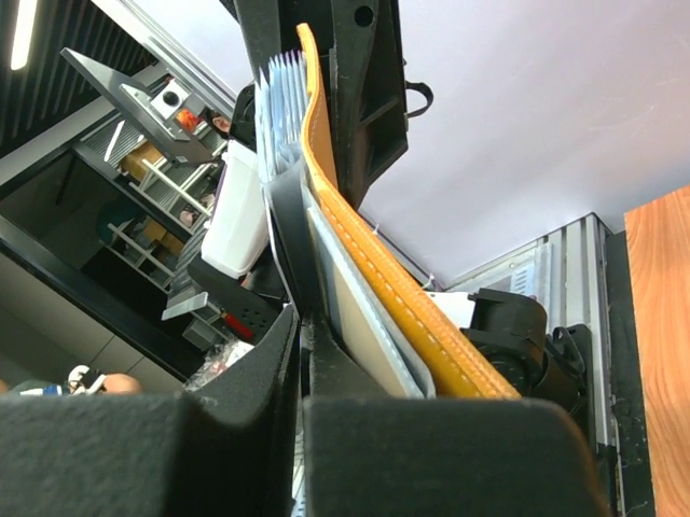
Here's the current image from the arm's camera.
- viewer distance to pixel (514, 215): 2.4 feet
- camera-to-pixel (14, 71) distance: 10.4 feet
- pixel (562, 69) observed depth: 1.9 feet
- direct distance pixel (514, 215)–pixel (562, 69): 0.7 feet
- camera depth of pixel (17, 100): 11.2 feet
- depth to pixel (573, 75): 1.9 feet
